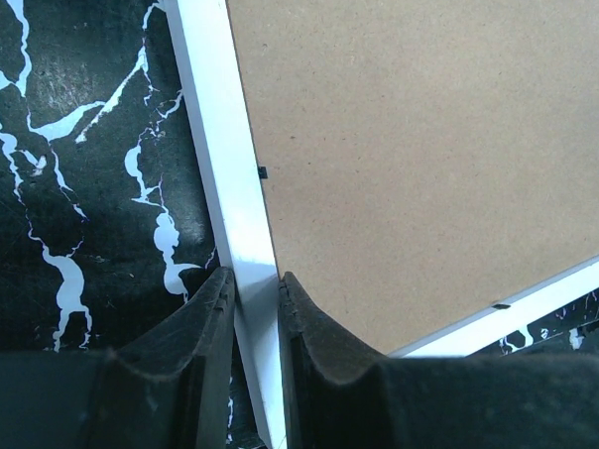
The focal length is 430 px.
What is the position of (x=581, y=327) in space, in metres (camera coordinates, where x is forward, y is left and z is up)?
(0.277, -0.173, -0.064)

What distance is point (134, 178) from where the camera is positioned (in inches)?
5.32

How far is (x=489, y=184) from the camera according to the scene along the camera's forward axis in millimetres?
204

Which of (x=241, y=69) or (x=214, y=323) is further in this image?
(x=241, y=69)

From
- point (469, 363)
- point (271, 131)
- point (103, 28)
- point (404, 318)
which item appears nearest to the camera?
point (469, 363)

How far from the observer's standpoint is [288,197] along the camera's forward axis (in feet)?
0.509

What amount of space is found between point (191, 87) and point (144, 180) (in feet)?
0.110

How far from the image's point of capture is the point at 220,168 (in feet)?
0.452

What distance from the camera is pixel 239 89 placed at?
0.138m

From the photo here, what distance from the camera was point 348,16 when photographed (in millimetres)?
159

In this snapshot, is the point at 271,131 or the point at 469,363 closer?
the point at 469,363

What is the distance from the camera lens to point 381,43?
16.7 cm

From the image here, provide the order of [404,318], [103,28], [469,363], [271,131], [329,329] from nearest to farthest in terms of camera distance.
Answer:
1. [469,363]
2. [329,329]
3. [103,28]
4. [271,131]
5. [404,318]

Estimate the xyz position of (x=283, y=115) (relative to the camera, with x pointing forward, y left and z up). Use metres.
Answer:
(0.151, 0.006, 0.038)

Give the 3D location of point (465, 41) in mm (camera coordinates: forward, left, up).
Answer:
(187, -69, 77)

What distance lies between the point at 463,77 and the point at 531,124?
4.9cm

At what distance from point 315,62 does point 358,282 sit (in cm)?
8.6

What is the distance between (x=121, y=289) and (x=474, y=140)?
159mm

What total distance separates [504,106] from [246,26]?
12.7 cm

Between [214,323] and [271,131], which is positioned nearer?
[214,323]

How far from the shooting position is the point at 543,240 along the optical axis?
0.749 feet

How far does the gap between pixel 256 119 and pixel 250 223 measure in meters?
0.036

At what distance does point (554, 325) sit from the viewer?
0.258 metres
